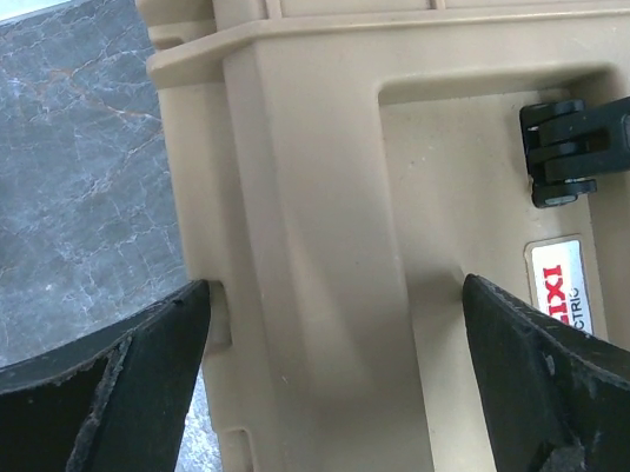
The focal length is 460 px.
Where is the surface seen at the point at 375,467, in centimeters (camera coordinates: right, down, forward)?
(1.7, 6.7, 13.4)

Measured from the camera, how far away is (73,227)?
1.036 feet

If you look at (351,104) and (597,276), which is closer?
(351,104)

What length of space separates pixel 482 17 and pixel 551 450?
4.49 inches

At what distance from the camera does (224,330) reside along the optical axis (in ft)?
0.506

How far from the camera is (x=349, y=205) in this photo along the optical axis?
0.432 feet

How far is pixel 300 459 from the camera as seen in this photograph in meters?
0.133

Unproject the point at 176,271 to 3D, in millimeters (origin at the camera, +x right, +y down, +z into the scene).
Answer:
(-96, 24, 326)

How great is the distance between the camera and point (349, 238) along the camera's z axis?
0.132m

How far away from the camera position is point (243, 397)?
6.09 inches

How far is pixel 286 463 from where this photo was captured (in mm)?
138

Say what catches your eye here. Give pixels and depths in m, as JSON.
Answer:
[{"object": "red-lettered label", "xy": [558, 287], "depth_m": 0.165}]

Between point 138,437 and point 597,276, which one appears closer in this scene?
point 138,437

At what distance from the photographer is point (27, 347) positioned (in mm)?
311

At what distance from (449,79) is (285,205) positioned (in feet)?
0.200

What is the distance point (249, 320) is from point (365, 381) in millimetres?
43

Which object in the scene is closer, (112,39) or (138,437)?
(138,437)

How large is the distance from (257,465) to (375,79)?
128 millimetres
